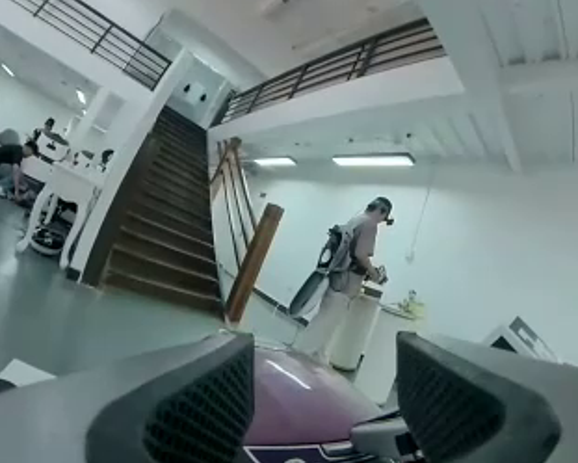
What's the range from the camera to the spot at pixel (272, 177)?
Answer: ~18.5 feet.
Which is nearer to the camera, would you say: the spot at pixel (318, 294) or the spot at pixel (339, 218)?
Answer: The spot at pixel (318, 294).
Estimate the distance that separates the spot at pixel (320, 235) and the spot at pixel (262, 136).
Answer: ~5.7 feet.
